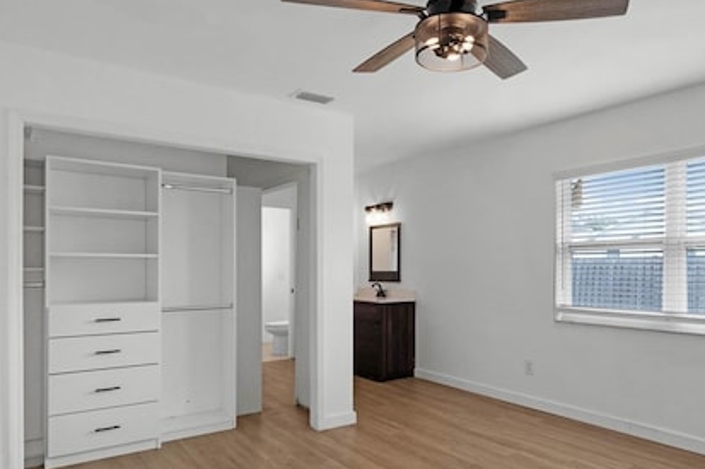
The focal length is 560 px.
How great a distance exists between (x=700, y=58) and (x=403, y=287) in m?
4.00

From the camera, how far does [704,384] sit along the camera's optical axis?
3.51 metres

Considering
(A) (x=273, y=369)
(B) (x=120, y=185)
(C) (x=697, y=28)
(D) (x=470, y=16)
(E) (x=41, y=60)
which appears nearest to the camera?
(D) (x=470, y=16)

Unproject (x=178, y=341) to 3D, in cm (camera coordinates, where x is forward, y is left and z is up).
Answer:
(438, 129, -82)

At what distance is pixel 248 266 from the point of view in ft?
15.9

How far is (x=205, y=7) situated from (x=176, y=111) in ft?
3.73

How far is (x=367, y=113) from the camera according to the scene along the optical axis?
180 inches

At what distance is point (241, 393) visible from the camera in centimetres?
473

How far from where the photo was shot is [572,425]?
13.8 ft

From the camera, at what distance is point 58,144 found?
402 centimetres

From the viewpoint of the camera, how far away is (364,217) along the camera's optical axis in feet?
23.8

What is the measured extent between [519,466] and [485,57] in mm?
2489

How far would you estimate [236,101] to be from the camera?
408 cm

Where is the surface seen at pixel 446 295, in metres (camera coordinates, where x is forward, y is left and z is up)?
(5.84, -1.01, -0.65)

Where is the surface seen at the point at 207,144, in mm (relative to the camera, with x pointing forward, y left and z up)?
(3967, 960, 604)

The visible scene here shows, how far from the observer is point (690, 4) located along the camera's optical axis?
2.57m

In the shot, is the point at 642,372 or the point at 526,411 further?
the point at 526,411

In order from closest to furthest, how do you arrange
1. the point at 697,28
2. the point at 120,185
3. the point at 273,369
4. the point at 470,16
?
the point at 470,16
the point at 697,28
the point at 120,185
the point at 273,369

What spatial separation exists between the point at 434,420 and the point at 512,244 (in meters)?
1.75

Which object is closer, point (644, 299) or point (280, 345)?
point (644, 299)

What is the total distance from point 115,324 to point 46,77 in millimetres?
1557

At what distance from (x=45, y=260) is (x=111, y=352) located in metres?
0.71
